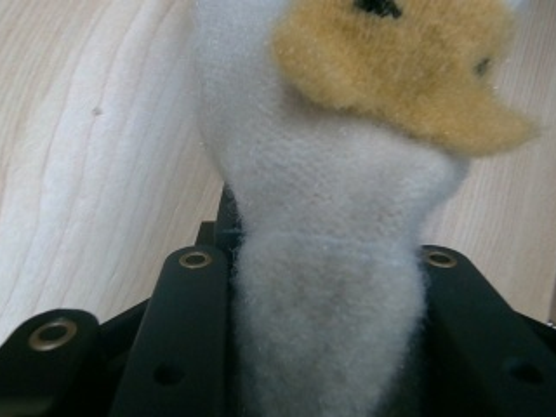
<question>Looking at this photo, what's the depth of the white fabric at pixel (327, 261)? No need to be exact. Reply in plain English.</question>
<answer>7 cm or so.</answer>
<question>What depth would a depth sensor at the camera report for the point at (284, 365)? No need to be exact. Reply in plain English.</question>
<answer>Approximately 6 cm.</answer>
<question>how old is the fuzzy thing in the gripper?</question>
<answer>Can't tell its age from a photo.</answer>
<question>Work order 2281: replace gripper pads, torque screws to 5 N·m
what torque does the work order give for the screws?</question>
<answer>The work order says 5 N·m.</answer>
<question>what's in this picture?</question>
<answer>A fuzzy off-white plush item with a yellow-orange patch sits between black gripper fingers, over a light wood-grain surface.</answer>
